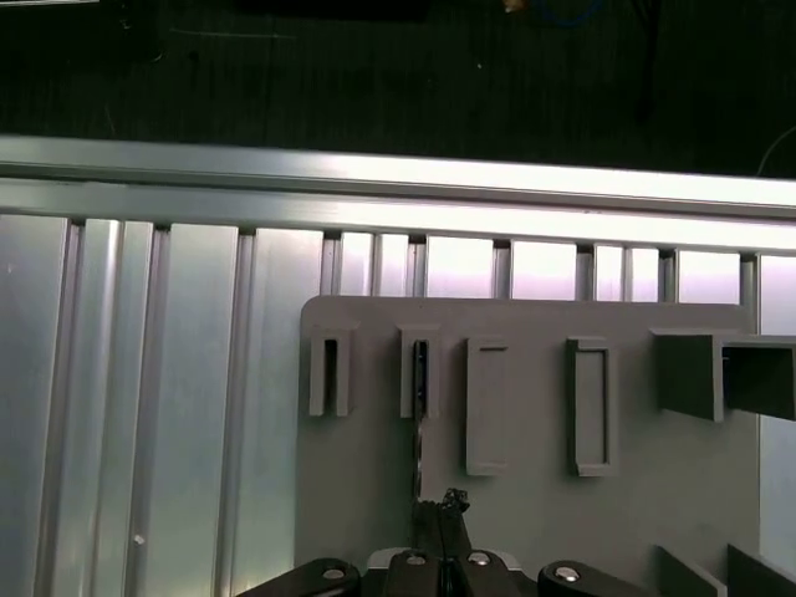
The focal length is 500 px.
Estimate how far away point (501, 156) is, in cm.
102.1
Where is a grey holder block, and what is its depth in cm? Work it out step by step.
Location: (592, 378)
Opposite edges: (591, 339), (594, 475)
Size in the image = sqrt((594 - 591)^2 + (475 - 339)^2) = 136 px
True size ≈ 5.8 cm
Distance = focal length * true size / size in the image = 500 * 5.8 / 136 = 21.3 cm
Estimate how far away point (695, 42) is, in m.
1.061
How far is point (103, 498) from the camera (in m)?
0.217
